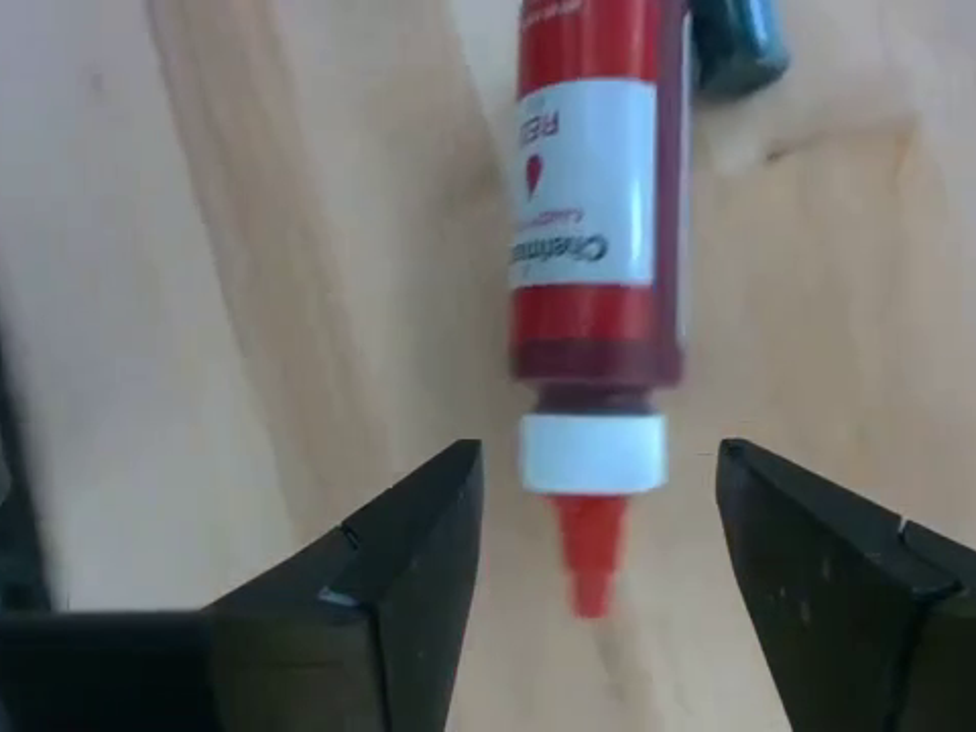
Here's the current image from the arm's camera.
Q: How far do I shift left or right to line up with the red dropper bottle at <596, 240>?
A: 3 millimetres left.
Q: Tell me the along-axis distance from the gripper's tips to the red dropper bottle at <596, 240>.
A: 19 millimetres.
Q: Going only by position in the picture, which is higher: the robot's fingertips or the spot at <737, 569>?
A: The robot's fingertips.
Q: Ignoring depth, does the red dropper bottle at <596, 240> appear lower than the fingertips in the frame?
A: No.
